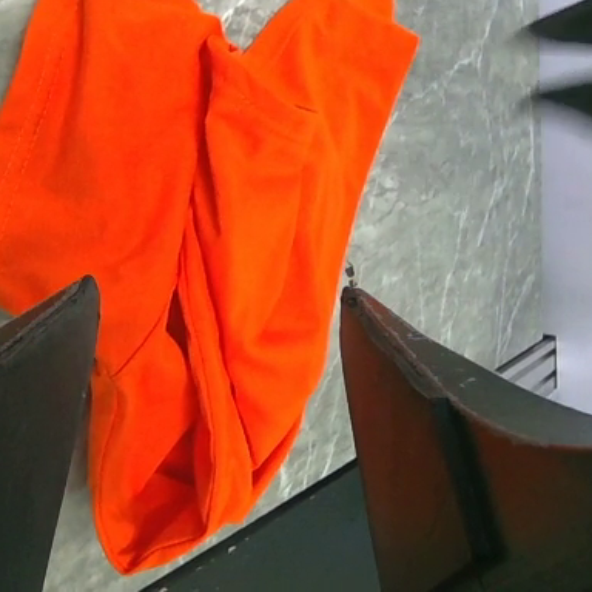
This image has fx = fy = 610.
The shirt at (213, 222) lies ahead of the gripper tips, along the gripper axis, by 10cm.
